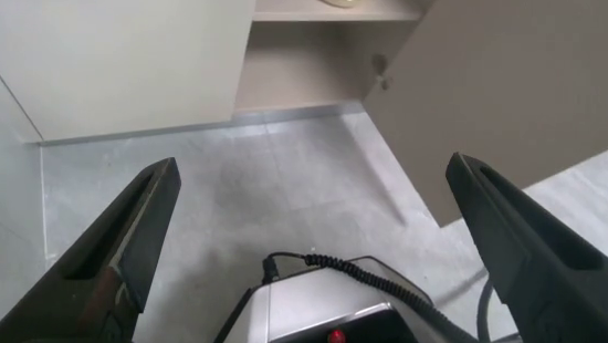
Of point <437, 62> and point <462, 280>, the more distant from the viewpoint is point <462, 280>.
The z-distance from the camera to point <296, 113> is 104.0 cm.
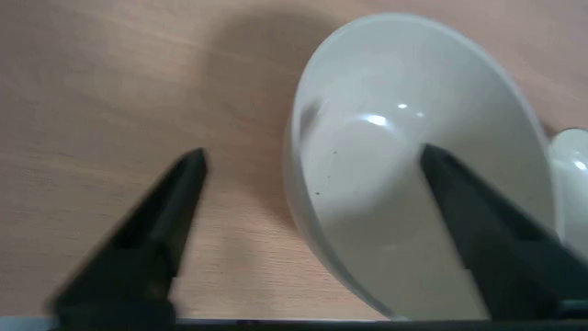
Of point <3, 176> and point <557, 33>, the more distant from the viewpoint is point <557, 33>.
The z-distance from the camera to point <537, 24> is 29.7 cm.
